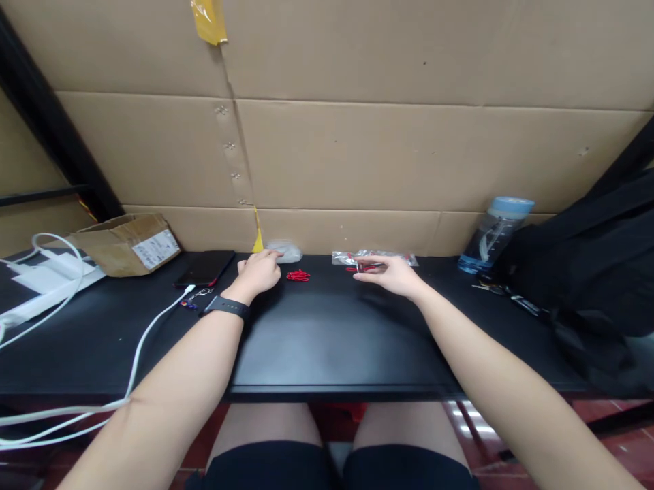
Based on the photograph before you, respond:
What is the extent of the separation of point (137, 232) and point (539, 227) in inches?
36.63

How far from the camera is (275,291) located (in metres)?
0.46

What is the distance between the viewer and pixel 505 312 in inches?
17.10

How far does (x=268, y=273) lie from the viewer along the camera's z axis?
1.318ft

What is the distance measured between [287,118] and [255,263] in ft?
1.21

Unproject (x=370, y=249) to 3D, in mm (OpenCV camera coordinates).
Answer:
(122, 15, 600)

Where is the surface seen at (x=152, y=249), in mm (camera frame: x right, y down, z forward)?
(-402, 13, 505)

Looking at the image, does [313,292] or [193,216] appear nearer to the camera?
[313,292]

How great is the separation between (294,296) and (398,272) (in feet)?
0.72

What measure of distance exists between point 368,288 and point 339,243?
0.622ft

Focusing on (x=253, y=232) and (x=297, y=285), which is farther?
(x=253, y=232)

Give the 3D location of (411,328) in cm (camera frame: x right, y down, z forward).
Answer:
(15.1, 19.8, 38.0)

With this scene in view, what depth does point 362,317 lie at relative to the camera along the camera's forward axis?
0.40m

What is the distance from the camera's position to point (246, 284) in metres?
0.37

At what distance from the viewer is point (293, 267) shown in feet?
1.79

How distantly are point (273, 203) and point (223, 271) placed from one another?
0.806 feet

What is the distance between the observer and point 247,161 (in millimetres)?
455

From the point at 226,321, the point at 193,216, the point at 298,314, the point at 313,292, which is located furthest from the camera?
the point at 193,216

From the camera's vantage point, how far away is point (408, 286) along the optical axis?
35.8 centimetres

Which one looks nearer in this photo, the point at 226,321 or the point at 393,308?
the point at 226,321

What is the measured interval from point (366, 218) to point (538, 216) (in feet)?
1.44

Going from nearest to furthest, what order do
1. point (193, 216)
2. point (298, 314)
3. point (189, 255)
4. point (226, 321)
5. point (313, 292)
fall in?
point (226, 321) < point (298, 314) < point (313, 292) < point (193, 216) < point (189, 255)

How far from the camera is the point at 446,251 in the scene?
601 millimetres
